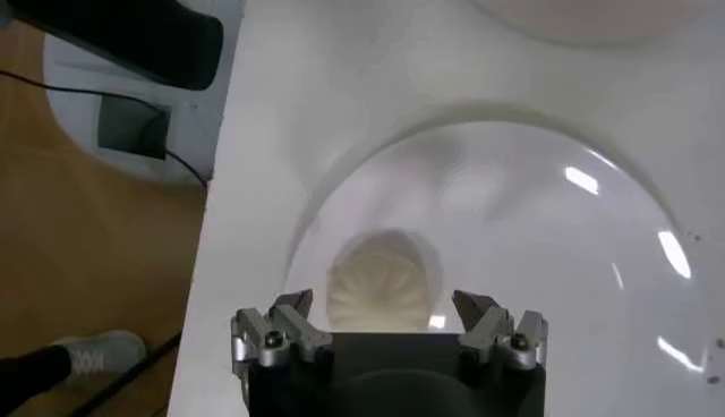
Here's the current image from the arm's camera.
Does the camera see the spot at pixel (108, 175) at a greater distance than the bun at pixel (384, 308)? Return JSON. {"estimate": true}
